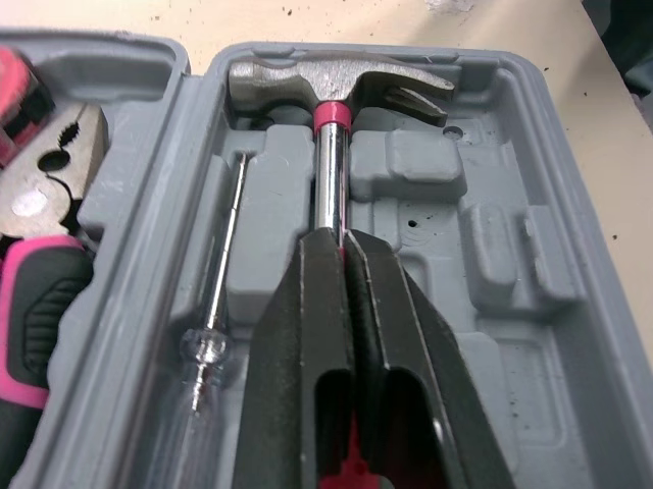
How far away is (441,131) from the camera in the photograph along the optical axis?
145mm

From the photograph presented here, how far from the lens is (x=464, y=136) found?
14.3 cm

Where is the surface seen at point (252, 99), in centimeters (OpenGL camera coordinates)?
(-2.6, 5.1, -14.1)

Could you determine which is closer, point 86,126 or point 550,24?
point 86,126

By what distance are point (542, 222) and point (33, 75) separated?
18.1 centimetres

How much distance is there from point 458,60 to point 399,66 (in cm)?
2.8

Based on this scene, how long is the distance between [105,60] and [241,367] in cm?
13.1

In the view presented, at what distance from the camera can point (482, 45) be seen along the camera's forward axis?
18.0 cm

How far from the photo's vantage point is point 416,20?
7.46 inches

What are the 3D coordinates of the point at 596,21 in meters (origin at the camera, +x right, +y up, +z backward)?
(0.135, 0.111, -0.196)

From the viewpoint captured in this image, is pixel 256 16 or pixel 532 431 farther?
pixel 256 16

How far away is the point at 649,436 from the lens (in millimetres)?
81

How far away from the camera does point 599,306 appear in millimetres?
97

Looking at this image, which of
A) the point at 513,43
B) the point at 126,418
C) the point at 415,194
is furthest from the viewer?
the point at 513,43

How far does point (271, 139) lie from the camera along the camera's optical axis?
5.23 inches

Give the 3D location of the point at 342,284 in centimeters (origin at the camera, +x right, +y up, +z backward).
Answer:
(0.3, -0.7, -7.0)

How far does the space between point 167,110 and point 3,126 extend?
0.055 metres

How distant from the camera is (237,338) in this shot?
0.104 meters

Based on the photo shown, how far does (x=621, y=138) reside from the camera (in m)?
0.151

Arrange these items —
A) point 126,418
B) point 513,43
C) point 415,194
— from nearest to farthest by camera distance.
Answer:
point 126,418, point 415,194, point 513,43

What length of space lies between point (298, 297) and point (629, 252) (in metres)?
0.117

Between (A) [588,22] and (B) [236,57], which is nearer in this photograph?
(B) [236,57]

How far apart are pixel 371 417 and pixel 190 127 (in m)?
0.109
